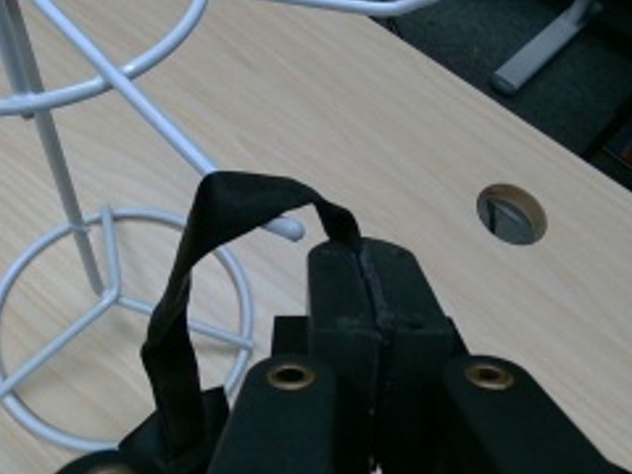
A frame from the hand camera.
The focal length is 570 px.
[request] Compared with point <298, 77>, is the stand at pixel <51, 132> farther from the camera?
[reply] No
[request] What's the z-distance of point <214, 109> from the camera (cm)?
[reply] 38.7 centimeters
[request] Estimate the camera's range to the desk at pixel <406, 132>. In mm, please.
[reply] 404 millimeters
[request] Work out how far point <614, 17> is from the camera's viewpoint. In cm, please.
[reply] 147.4 centimeters
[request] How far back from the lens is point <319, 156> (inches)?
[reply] 15.0 inches
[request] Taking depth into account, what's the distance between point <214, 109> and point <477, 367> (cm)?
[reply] 34.0 centimeters
